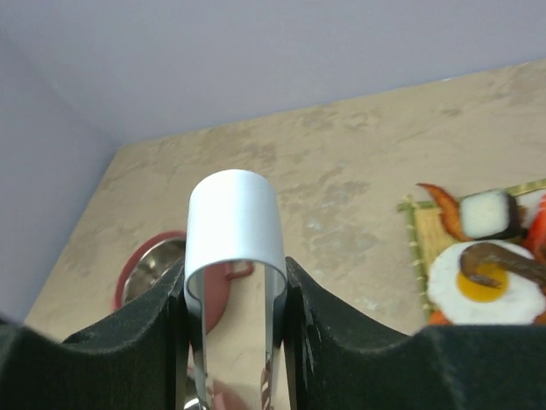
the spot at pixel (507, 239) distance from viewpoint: 35.8 cm
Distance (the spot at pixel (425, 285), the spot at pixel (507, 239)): 8.6 cm
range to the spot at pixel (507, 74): 52.6 cm
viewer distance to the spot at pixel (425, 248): 41.9 cm
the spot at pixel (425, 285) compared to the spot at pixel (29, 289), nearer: The spot at pixel (425, 285)
